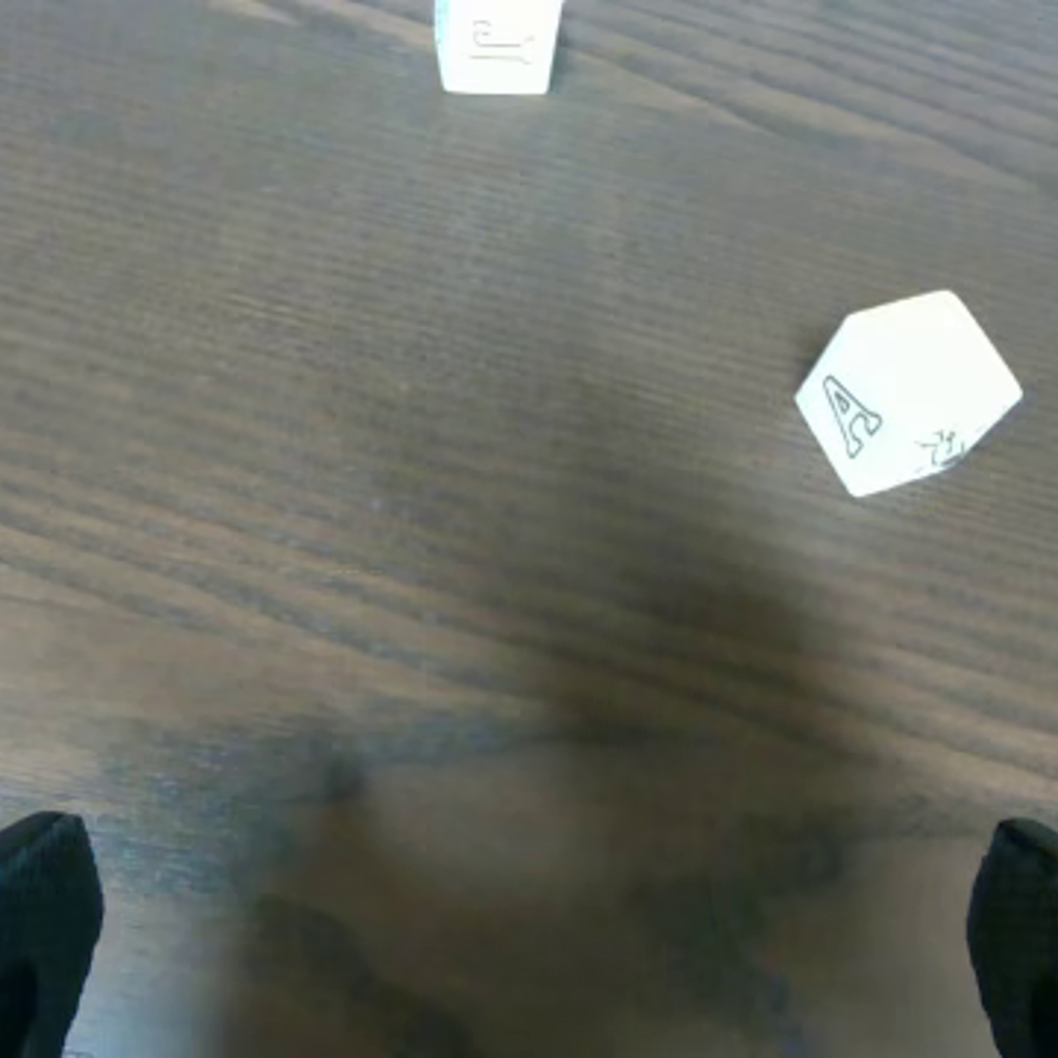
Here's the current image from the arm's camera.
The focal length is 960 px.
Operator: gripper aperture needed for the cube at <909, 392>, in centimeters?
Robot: 4.0
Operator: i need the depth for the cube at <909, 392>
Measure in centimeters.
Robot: 19.5
